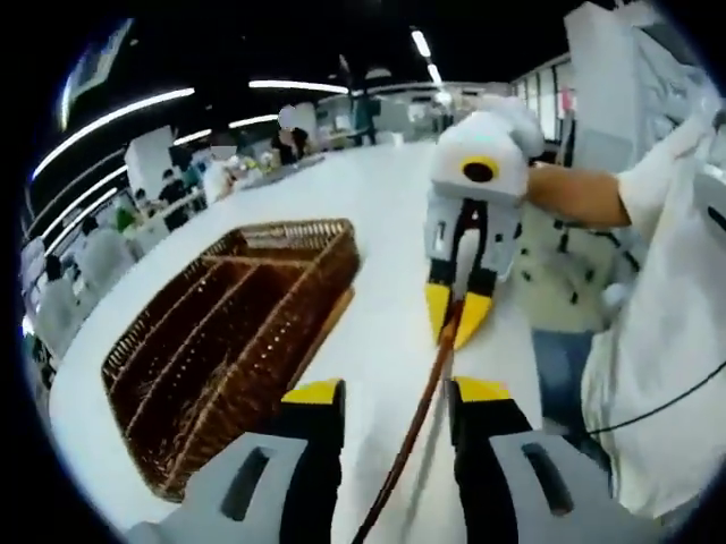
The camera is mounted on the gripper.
Between the wicker tray @ (309, 317) and the point at (393, 217), the one lying at greater depth is the point at (393, 217).
Of the point at (570, 149) and the utensil @ (422, 408), the more distant from the viewpoint is the point at (570, 149).
The point at (463, 147) has a depth from the camera of fourteen centimetres.
From the lens, the point at (553, 413) is about thirty-one centimetres away.
The camera depth at the point at (242, 122) is three hundred one centimetres.
Between the point at (570, 149) and the utensil @ (422, 408), the distance is two hundred eighty-six centimetres.
